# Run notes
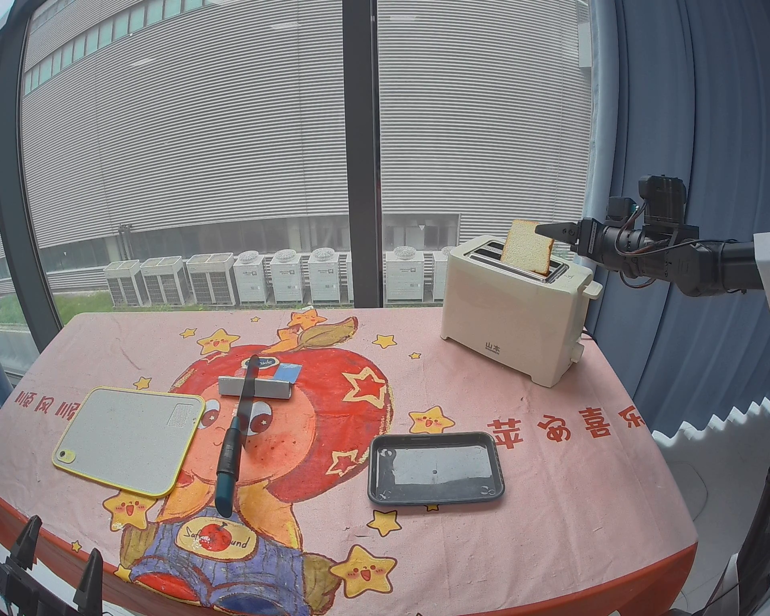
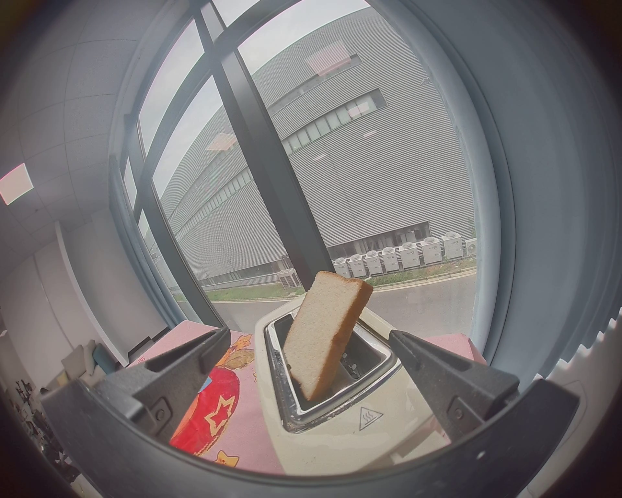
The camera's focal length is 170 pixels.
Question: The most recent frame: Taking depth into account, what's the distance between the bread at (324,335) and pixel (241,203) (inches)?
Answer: 32.2 inches

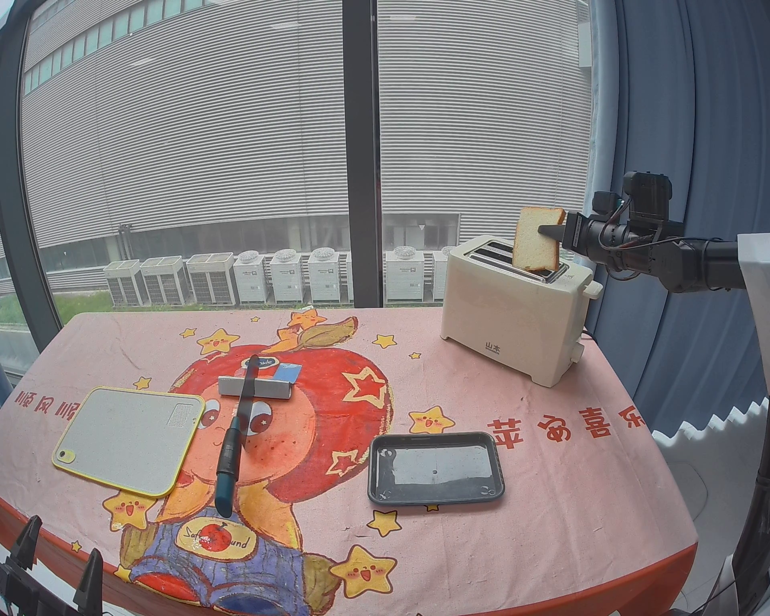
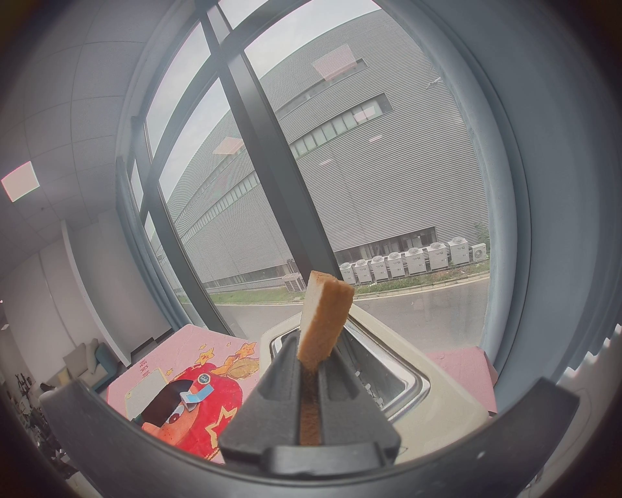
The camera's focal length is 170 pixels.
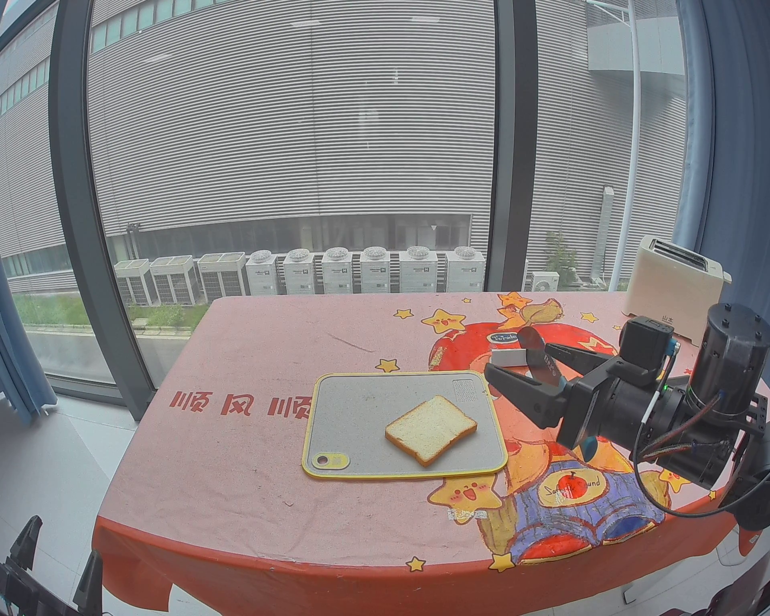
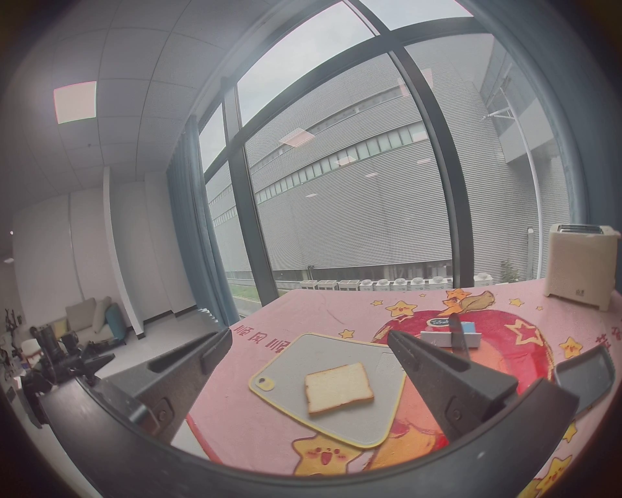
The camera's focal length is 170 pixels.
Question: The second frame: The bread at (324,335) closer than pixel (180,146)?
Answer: yes

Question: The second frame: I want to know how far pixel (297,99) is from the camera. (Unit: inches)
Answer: 18.6 inches

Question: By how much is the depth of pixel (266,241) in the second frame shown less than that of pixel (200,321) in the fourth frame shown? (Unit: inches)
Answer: 39.6 inches

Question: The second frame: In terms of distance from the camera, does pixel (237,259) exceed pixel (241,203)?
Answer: yes

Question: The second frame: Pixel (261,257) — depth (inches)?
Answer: 35.3 inches

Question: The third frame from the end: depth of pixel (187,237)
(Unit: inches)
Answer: 48.8 inches

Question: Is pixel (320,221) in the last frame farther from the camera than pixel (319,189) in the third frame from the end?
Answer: yes

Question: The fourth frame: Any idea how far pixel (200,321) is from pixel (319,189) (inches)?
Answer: 88.1 inches

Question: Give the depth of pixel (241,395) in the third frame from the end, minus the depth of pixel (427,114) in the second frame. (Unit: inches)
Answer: -4.0 inches

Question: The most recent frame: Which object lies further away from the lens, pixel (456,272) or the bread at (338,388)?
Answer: pixel (456,272)

